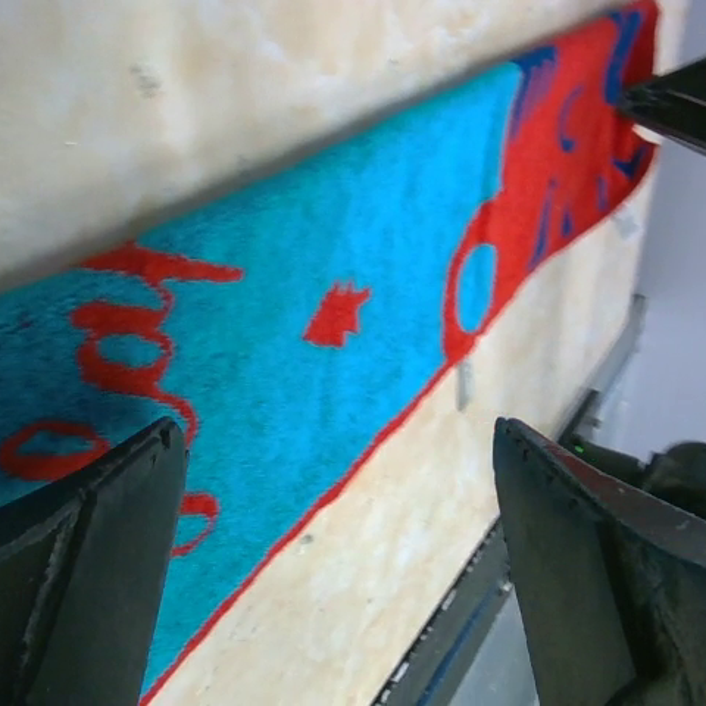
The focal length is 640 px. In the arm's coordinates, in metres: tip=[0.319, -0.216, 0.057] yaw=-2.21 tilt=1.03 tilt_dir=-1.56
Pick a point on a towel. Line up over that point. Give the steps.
Towel: pixel (274, 322)
Where the gripper would land: (217, 395)
Gap right in the image ≈ 0.024 m
Gap up in the image ≈ 0.015 m
Image right, in the arm's axes = (cos(yaw), sin(yaw)) = (cos(-2.21), sin(-2.21)) = (-0.597, -0.803)
Image up, in the arm's axes = (-sin(yaw), cos(yaw)) = (0.803, -0.597)
Move = gap right × image right + gap up × image up = 0.024 × (-0.597, -0.803) + 0.015 × (0.803, -0.597) = (-0.002, -0.028) m
Goal = tip + move = (0.319, -0.216) + (-0.002, -0.028) = (0.317, -0.244) m
Length of the move = √((-0.002)² + (-0.028)²) = 0.028 m
Lined up before moving (within 0.02 m)? 0.028 ≥ 0.02, so no
